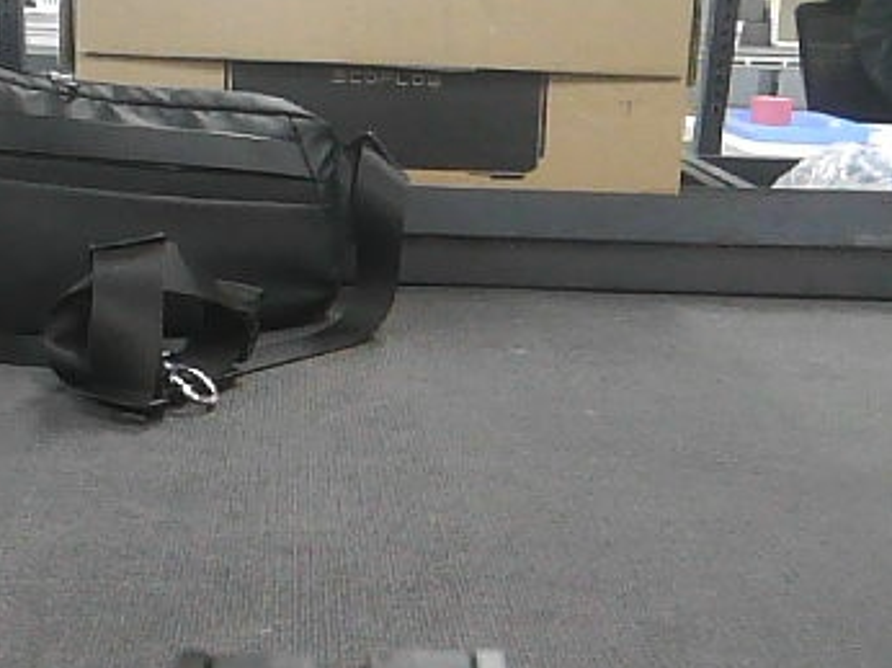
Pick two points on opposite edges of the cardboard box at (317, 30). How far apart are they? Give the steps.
Actual size ≈ 45.1 cm
Opposite edges: (65, 20), (688, 45)
Apparent size = sqrt((688 - 65)^2 + (45 - 20)^2) = 624 px
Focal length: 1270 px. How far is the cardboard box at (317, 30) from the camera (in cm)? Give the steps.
Depth = focal length * actual size / apparent size = 1270 * 45.1 / 624 = 91.8 cm
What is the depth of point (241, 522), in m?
0.554
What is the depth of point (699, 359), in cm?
79.8
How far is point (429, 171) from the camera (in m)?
0.940
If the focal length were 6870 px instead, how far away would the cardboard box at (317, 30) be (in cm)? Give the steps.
Depth = focal length * actual size / apparent size = 6870 * 45.1 / 624 = 496.5 cm
